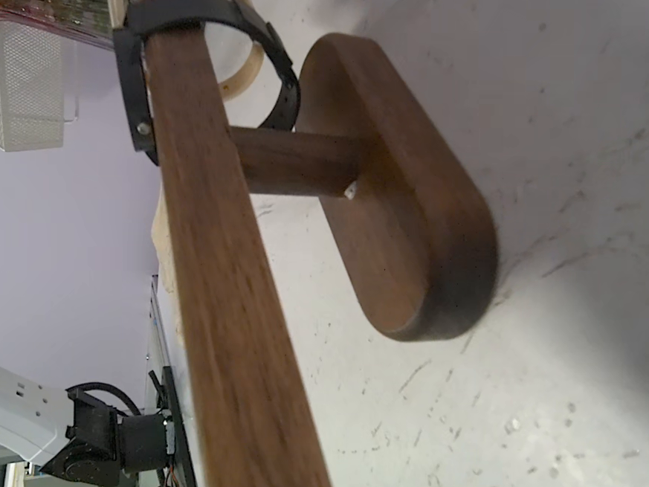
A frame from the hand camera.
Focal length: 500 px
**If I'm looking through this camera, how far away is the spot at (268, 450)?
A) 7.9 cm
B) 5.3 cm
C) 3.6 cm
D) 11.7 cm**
A)

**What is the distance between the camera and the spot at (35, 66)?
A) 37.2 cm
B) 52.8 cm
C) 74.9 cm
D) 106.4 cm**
B)

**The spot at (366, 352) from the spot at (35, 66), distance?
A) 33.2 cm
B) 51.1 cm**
B)

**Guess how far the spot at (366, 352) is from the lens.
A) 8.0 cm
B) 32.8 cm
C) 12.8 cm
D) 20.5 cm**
D)

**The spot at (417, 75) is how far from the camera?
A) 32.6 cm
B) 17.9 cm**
B)

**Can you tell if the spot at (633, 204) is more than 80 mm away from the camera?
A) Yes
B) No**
A)

